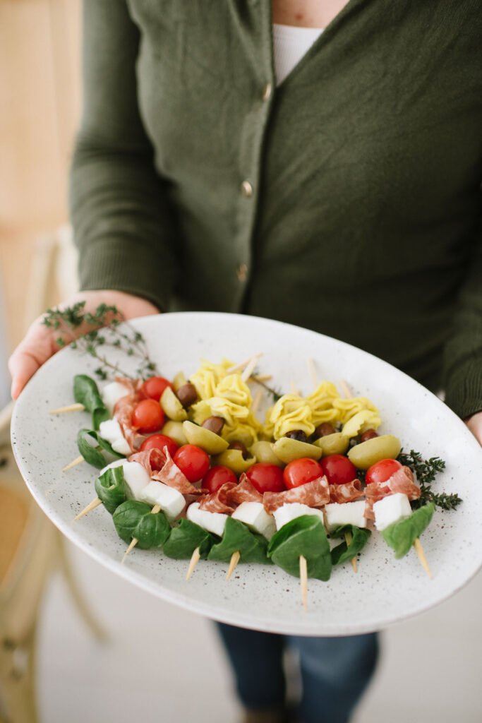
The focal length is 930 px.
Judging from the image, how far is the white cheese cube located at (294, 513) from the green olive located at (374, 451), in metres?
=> 0.076 m
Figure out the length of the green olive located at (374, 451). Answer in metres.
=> 0.036 m
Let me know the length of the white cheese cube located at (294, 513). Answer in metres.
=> 0.032 m
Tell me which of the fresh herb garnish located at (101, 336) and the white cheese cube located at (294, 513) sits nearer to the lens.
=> the white cheese cube
